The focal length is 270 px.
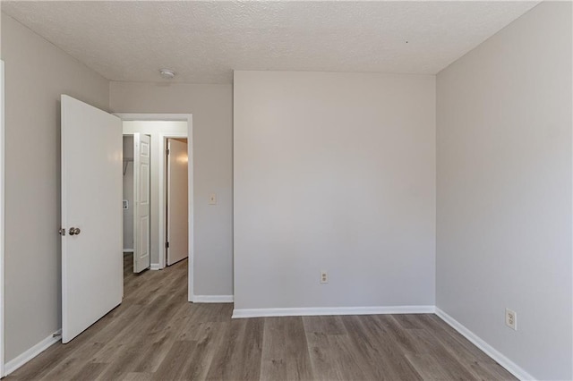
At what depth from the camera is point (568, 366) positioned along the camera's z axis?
1521mm

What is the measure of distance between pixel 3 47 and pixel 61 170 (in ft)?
2.89

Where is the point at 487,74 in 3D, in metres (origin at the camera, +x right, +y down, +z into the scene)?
(1.54, -0.89, 2.08)

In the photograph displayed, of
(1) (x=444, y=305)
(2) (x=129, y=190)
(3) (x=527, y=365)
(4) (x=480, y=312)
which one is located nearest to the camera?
(3) (x=527, y=365)

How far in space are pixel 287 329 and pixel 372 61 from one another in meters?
2.51

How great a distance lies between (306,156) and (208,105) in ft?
4.27

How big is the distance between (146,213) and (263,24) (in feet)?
11.0

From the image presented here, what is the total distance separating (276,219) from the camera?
8.72ft

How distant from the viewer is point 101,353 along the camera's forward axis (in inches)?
80.7

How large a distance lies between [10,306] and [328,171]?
103 inches

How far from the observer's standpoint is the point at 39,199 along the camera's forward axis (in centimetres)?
209

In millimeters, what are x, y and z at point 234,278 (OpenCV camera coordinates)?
(-515, 868, 2680)

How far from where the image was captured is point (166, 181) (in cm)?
433

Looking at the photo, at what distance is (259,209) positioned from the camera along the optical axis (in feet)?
8.68

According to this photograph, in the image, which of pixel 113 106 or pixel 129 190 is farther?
pixel 129 190

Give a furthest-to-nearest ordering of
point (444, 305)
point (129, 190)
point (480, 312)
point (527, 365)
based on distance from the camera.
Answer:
point (129, 190), point (444, 305), point (480, 312), point (527, 365)

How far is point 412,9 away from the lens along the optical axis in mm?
1739

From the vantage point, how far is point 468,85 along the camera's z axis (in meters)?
2.28

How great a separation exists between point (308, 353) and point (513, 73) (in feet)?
8.08

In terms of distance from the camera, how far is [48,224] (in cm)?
217

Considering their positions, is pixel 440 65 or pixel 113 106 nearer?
pixel 440 65

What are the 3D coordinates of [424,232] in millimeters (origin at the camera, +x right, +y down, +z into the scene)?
(1389, 427, 2734)

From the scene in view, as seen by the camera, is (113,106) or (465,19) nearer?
(465,19)
